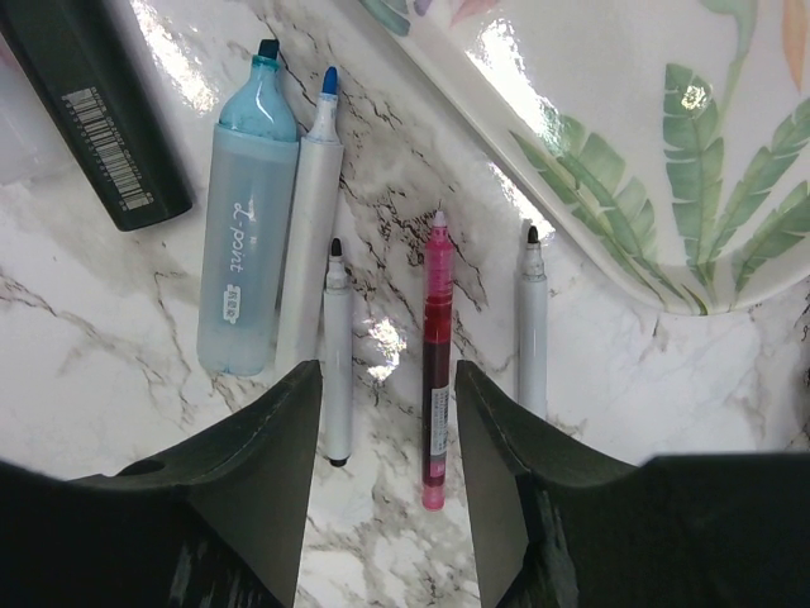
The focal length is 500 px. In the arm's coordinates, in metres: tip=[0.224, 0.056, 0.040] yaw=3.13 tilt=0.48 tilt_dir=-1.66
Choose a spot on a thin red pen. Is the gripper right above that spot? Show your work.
Thin red pen: at (439, 247)
Where the gripper would land: (387, 331)
Gap right in the image ≈ 0.017 m
Gap up in the image ≈ 0.032 m
Image right, in the arm's axes = (cos(yaw), sin(yaw)) = (cos(3.13), sin(3.13)) = (-1.000, 0.012)
Image up, in the arm's axes = (-sin(yaw), cos(yaw)) = (-0.012, -1.000)
Move = gap right · image right + gap up · image up = 0.017 · (-1.000, 0.012) + 0.032 · (-0.012, -1.000) = (-0.017, -0.032) m
Goal = tip + move = (0.224, 0.056) + (-0.017, -0.032) = (0.207, 0.024) m
Distance to move = √((-0.017)² + (-0.032)²) = 0.036 m
Lined up (within 0.02 m)? 0.036 ≥ 0.02, so no
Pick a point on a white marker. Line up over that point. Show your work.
White marker: at (336, 294)
Where the gripper would land: (387, 331)
Gap right in the image ≈ -0.016 m
Gap up in the image ≈ 0.017 m
Image right, in the arm's axes = (cos(yaw), sin(yaw)) = (cos(3.13), sin(3.13)) = (-1.000, 0.012)
Image up, in the arm's axes = (-sin(yaw), cos(yaw)) = (-0.012, -1.000)
Move = gap right · image right + gap up · image up = -0.016 · (-1.000, 0.012) + 0.017 · (-0.012, -1.000) = (0.016, -0.017) m
Goal = tip + move = (0.224, 0.056) + (0.016, -0.017) = (0.240, 0.039) m
Distance to move = √(0.016² + (-0.017)²) = 0.023 m
Lined up to begin with (within 0.02 m)? 0.023 ≥ 0.02, so no
